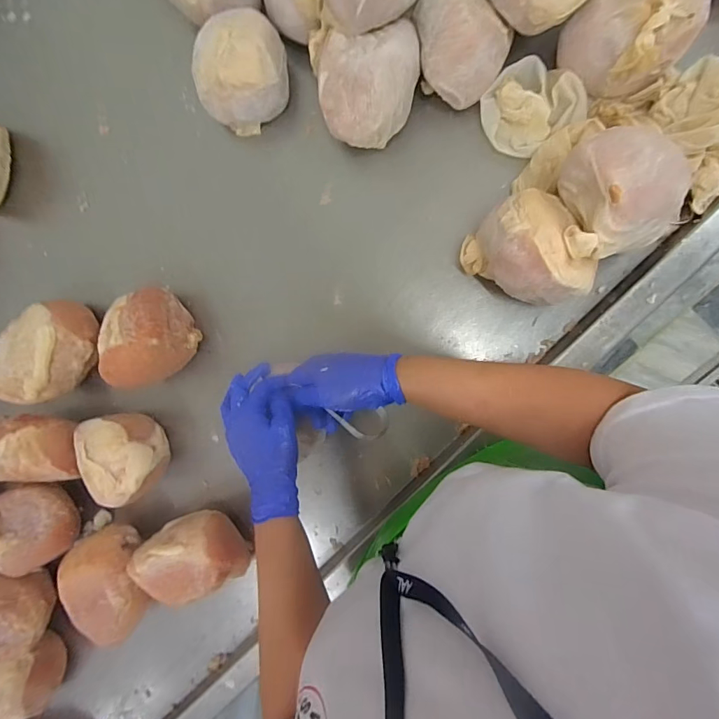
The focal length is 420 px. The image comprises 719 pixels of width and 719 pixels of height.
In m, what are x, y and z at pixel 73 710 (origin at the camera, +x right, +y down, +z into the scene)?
(-0.469, 0.576, 0.693)

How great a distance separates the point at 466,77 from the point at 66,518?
79.1 centimetres

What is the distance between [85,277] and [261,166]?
314mm

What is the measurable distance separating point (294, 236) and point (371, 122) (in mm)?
181

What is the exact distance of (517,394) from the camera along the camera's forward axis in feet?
1.23

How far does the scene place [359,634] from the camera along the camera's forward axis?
28.7 cm

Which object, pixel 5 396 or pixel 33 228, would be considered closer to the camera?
pixel 5 396

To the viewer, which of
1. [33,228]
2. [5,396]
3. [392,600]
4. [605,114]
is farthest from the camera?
[33,228]

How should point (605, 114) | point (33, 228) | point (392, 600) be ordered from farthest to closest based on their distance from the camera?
point (33, 228) > point (605, 114) > point (392, 600)

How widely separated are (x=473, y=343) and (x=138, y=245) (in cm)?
52.5

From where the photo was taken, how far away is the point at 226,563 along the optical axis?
53.0 cm

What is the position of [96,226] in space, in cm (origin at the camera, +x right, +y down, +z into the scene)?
(-40.2, -20.4, 64.7)

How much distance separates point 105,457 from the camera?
558mm

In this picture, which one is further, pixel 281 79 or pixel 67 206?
pixel 67 206

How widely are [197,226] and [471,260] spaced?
39.7cm

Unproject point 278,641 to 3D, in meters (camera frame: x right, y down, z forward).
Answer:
(-0.079, 0.275, 0.412)

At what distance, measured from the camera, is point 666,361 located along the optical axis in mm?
1250

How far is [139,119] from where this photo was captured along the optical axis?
624 mm

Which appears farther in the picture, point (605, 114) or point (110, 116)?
point (110, 116)

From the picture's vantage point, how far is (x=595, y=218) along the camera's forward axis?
1.375ft

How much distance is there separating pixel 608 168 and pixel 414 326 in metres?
0.28

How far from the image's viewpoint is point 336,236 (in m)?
0.59

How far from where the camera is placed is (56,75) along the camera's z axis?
2.067ft
